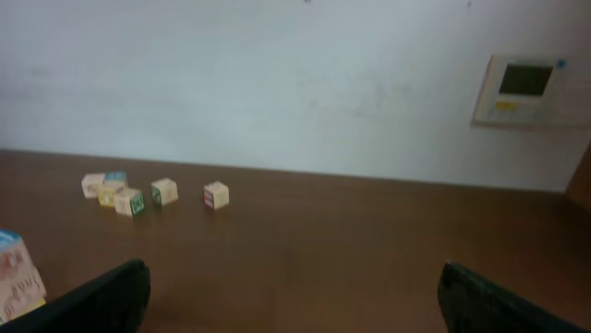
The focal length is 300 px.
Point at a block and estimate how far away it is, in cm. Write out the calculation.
Pixel: (164, 191)
Opposite edges: (163, 178), (165, 203)
Size in pixels = √((165 - 163)² + (203 - 178)²) = 25 px
Physical size ≈ 4.2 cm
Distance = focal length · physical size / size in pixels = 300 · 4.2 / 25 = 50.4 cm
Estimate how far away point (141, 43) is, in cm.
56.8
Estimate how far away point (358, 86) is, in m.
0.578
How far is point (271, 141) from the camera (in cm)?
63.4
